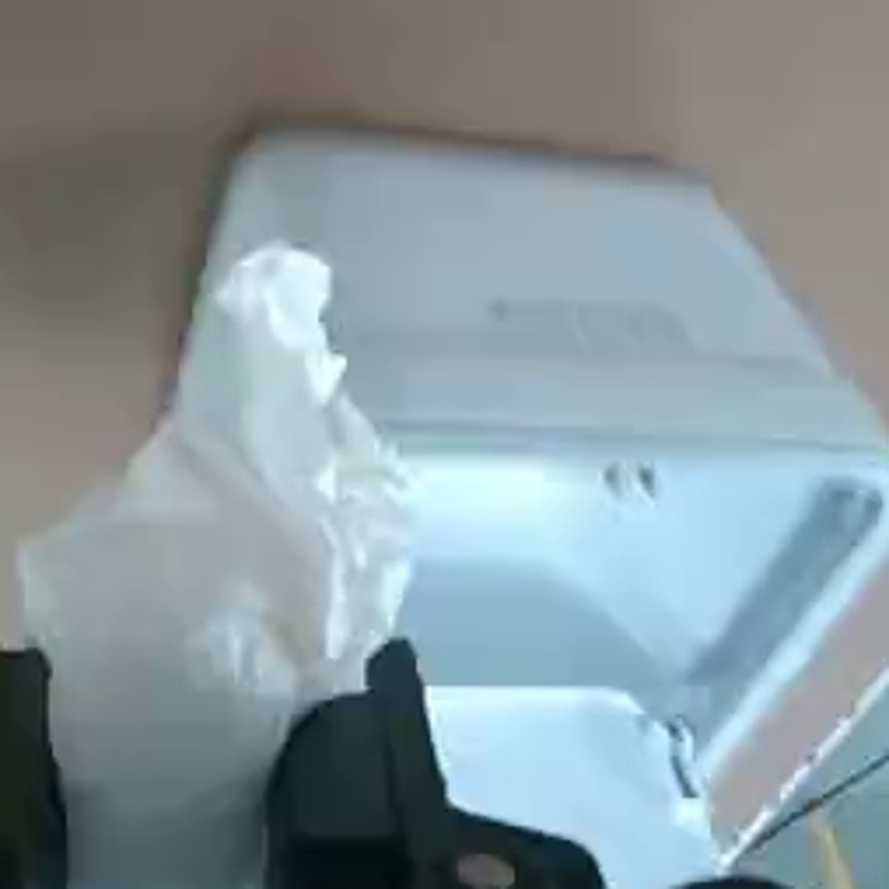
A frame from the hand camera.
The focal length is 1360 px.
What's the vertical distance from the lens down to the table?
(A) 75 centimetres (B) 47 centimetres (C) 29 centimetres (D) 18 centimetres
C
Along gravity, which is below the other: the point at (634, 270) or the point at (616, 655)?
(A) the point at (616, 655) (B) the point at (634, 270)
B
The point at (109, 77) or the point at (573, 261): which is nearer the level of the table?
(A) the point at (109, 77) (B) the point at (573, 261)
A
